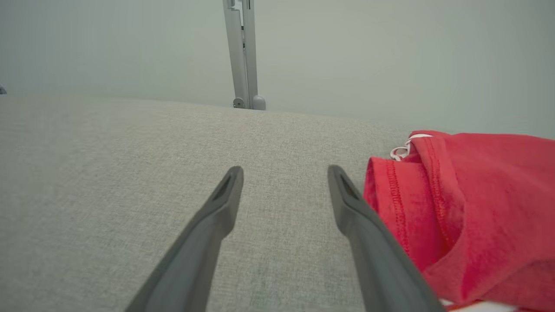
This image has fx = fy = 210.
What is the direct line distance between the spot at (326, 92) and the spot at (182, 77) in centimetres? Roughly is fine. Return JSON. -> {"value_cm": 44}
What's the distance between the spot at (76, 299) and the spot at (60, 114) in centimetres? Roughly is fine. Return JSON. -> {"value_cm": 32}
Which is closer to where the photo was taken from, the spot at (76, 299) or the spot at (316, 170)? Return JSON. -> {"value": "spot at (76, 299)"}
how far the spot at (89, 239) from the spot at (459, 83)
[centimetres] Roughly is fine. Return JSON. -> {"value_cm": 78}
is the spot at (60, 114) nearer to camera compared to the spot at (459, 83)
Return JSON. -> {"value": true}
